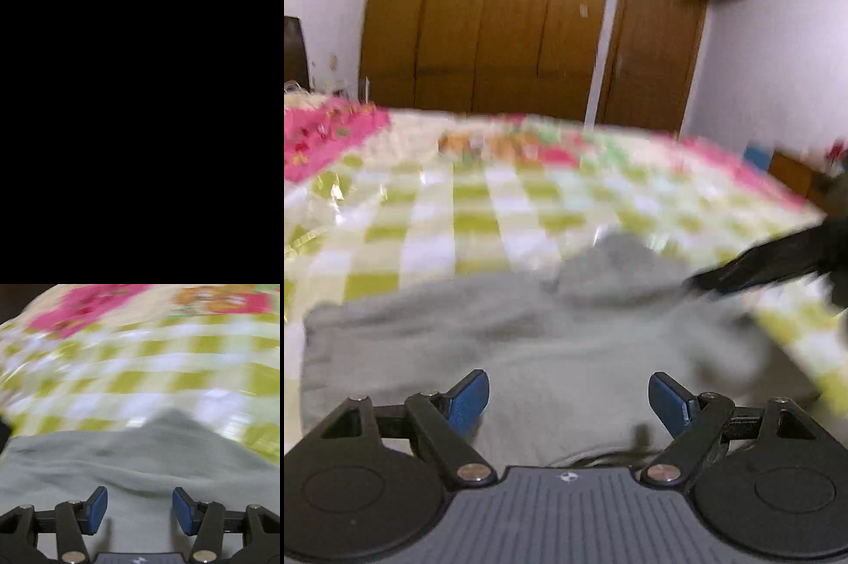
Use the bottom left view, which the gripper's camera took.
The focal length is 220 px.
> Tell me the distance between the camera and point [158, 469]. (in centimeters) Answer in JSON.
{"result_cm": 20.3}
> How far does the camera sit from point [16, 390] in centimeters? Answer in JSON.
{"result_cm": 47.5}
> What depth does the camera see point [143, 521] at in centimeters? Answer in JSON.
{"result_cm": 17.9}
> From this vantage point, how far off is point [26, 352] in centimeters? Answer in JSON.
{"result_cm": 61.5}
